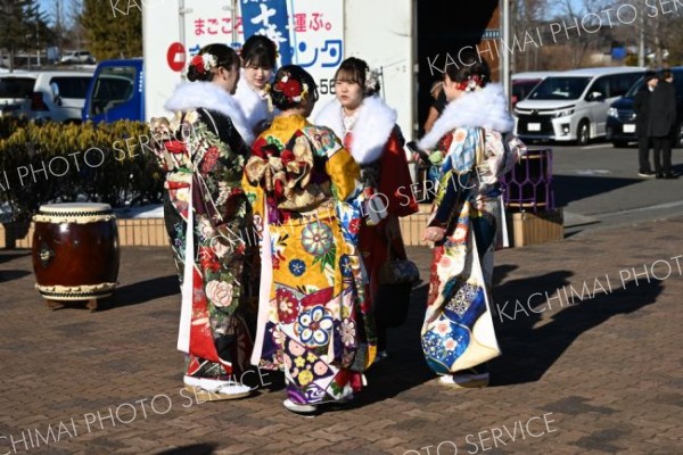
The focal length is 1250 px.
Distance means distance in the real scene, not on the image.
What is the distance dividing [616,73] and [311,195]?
77.7ft

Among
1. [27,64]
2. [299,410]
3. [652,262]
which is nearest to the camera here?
[299,410]

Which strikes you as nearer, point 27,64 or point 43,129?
point 43,129

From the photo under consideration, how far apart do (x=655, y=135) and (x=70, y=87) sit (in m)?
14.0

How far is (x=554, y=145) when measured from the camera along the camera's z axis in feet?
89.0

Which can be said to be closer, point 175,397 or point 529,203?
point 175,397

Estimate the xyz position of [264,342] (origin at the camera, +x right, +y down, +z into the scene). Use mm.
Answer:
(-403, 606, 6566)

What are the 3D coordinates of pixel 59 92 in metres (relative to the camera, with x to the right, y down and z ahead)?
(-6.20, -2.97, 27.56)

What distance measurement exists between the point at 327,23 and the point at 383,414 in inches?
264

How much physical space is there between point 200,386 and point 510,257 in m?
5.27

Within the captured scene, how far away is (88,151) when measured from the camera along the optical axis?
42.4 feet

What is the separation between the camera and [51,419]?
634cm

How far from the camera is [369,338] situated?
6469 millimetres

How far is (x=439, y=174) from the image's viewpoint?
21.9ft

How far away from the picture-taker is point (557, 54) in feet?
177

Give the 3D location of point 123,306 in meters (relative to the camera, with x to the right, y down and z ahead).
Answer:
(-1.64, 0.59, 9.39)

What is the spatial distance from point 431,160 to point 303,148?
3.06ft

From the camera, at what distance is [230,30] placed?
12.6 metres

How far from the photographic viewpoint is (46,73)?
27.9 m

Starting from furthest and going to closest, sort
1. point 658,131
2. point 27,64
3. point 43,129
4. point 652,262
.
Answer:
point 27,64 > point 658,131 > point 43,129 > point 652,262

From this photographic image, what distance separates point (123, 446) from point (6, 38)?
45841 millimetres

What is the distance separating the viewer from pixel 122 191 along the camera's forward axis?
13414 millimetres

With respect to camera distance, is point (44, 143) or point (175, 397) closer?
point (175, 397)
